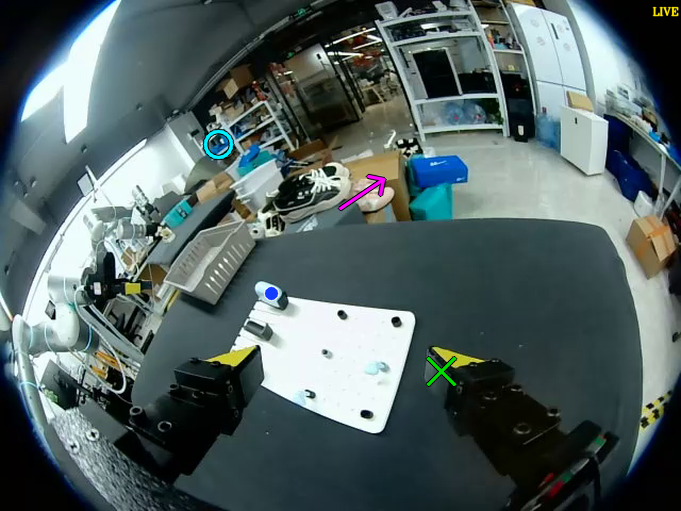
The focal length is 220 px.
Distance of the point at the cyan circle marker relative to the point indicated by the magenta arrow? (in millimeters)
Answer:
Approx. 4359 millimeters.
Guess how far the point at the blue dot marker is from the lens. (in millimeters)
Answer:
Approx. 345 millimeters.
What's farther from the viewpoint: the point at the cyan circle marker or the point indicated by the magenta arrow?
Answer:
The point at the cyan circle marker.
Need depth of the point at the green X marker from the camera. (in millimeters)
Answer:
Approx. 86 millimeters.
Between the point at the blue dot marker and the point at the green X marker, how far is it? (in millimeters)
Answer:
Approx. 304 millimeters.
